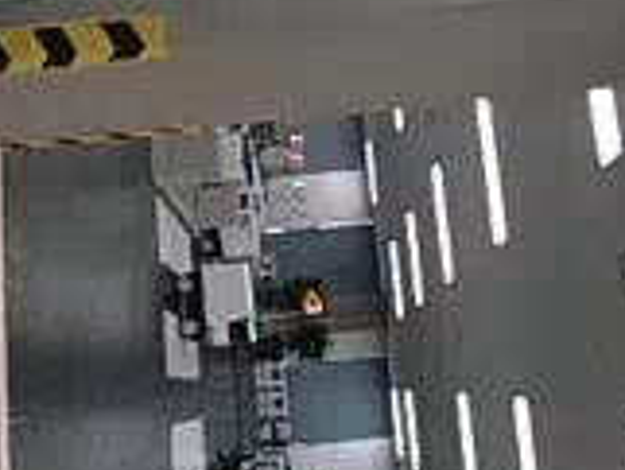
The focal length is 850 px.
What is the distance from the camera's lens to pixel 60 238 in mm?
4028

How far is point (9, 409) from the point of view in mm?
3153

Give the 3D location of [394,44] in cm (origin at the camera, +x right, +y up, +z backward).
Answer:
(22.9, 55.0, -247.4)

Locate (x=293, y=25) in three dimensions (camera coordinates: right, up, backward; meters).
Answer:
(-0.058, 0.562, -2.271)

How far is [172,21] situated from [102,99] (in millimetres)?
477

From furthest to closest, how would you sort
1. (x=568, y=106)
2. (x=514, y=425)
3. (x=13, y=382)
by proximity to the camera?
(x=514, y=425) → (x=568, y=106) → (x=13, y=382)

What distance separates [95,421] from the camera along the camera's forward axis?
4.39m

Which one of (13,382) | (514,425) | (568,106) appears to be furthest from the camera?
(514,425)

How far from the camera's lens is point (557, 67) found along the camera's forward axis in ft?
9.13

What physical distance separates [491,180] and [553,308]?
154.3 cm

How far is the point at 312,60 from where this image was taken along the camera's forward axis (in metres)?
2.51

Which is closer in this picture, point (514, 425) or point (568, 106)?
point (568, 106)

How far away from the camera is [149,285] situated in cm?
624.1

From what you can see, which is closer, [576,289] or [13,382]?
[13,382]

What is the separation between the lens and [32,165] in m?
3.71

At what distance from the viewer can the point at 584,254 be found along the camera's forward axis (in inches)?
191.14

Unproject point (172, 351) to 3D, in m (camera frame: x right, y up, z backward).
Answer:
(-1.195, -0.985, -7.057)

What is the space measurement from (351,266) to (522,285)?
14.916 ft

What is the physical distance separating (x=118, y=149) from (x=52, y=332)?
2.03 metres

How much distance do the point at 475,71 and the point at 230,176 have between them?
19.776ft

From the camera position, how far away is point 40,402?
11.500 ft

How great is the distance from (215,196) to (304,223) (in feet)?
6.78
